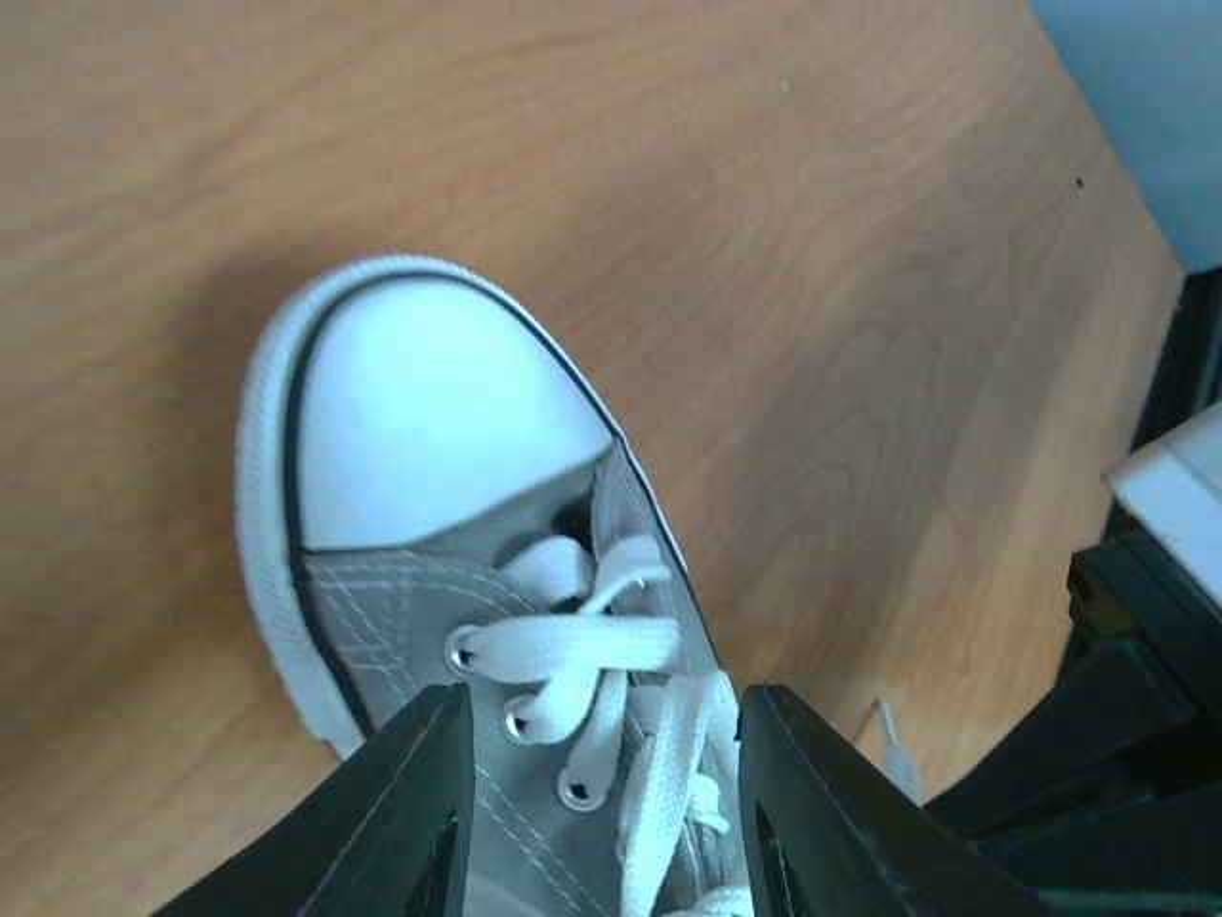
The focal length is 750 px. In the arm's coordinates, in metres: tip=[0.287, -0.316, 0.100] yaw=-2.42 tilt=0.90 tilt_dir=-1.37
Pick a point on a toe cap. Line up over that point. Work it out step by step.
Toe cap: pixel (421, 411)
Where the gripper would land: (479, 723)
Offset right in the picture ≈ -0.016 m
Offset up in the picture ≈ 0.055 m
Picture right, in the arm's axes = (cos(yaw), sin(yaw)) = (cos(-2.42), sin(-2.42)) = (-0.751, -0.661)
Picture up, in the arm's axes = (-sin(yaw), cos(yaw)) = (0.661, -0.751)
Move = offset right * picture right + offset up * picture up = -0.016 * (-0.751, -0.661) + 0.055 * (0.661, -0.751) = (0.048, -0.031) m
Goal = tip + move = (0.287, -0.316) + (0.048, -0.031) = (0.335, -0.347) m
Distance to move = sqrt(0.048^2 + (-0.031)^2) = 0.057 m
Lined up before moving (within 0.02 m)? 0.057 >= 0.02, so no
